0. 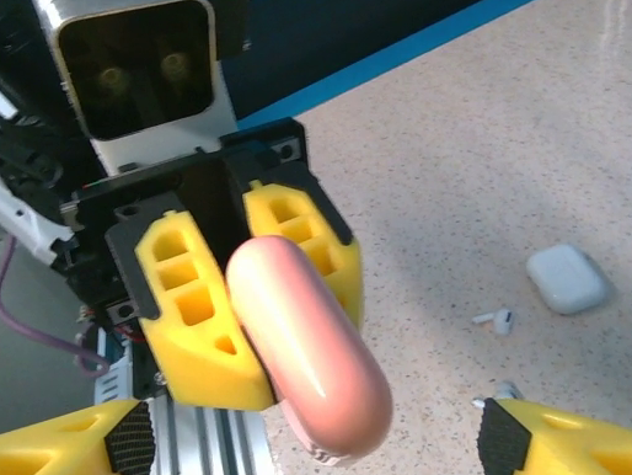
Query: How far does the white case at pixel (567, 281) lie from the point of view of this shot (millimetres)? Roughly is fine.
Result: 380
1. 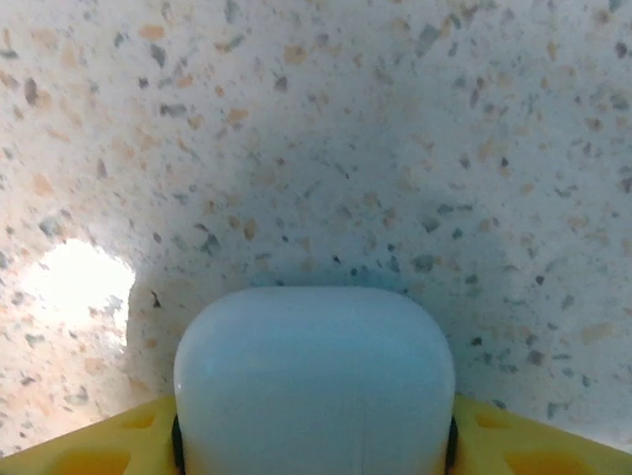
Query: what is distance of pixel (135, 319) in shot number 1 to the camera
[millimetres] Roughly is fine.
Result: 87
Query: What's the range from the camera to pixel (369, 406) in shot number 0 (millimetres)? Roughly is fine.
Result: 105
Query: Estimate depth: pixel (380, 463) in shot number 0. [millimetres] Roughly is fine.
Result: 358
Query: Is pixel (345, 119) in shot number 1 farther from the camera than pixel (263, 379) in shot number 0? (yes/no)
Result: No.
